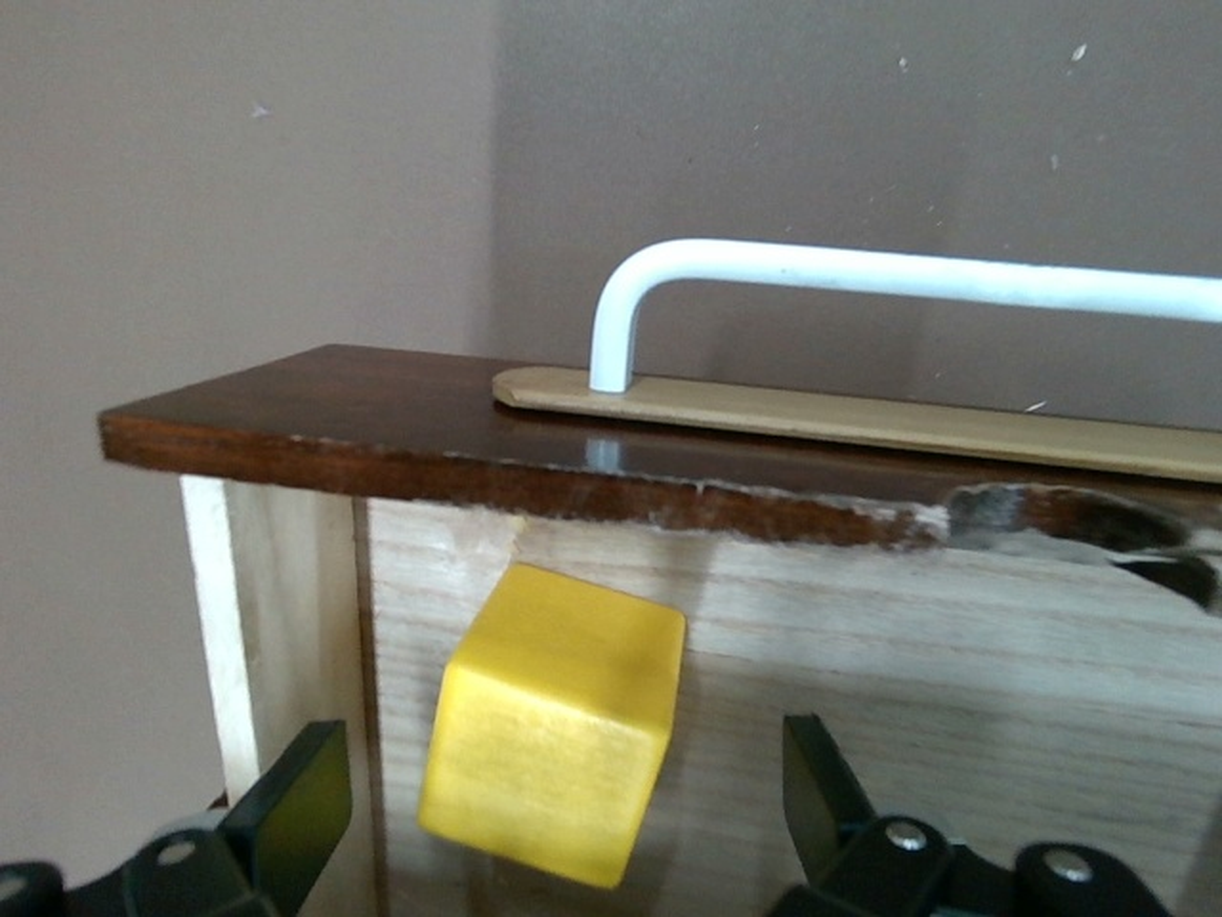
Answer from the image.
Query: Am I right that the yellow block @ 554,725 is wider than 0.1 m?
Result: nope
